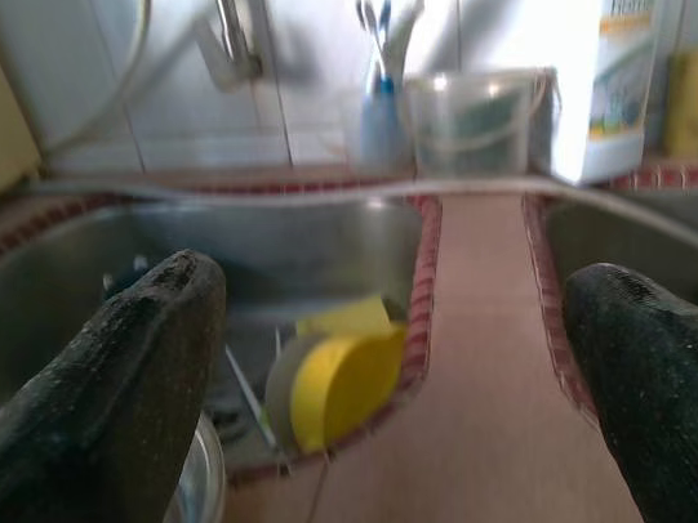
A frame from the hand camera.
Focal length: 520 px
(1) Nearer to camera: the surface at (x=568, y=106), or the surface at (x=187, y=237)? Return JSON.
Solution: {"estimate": "surface at (x=568, y=106)"}
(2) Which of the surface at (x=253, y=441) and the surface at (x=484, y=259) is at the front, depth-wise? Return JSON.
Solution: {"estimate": "surface at (x=484, y=259)"}
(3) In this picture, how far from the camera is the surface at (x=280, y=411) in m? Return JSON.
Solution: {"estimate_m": 0.397}
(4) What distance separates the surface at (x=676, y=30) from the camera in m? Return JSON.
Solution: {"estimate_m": 0.452}
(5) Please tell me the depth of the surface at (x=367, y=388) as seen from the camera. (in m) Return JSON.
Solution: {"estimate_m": 0.382}
